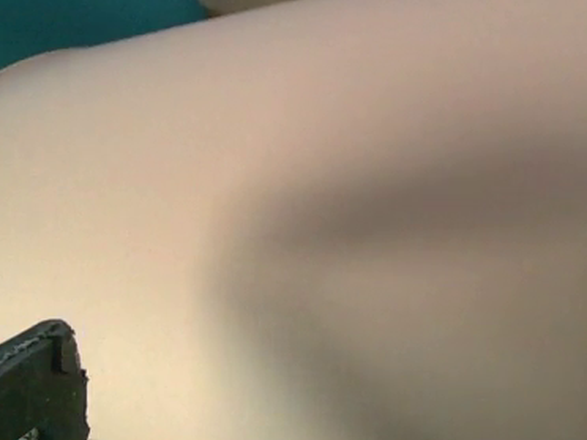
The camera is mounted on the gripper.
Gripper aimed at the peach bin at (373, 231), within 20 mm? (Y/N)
Y

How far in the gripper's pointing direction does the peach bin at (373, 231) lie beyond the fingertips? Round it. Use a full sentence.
In the pointing direction, the distance still to close between the jaws and the peach bin at (373, 231) is 2 cm.

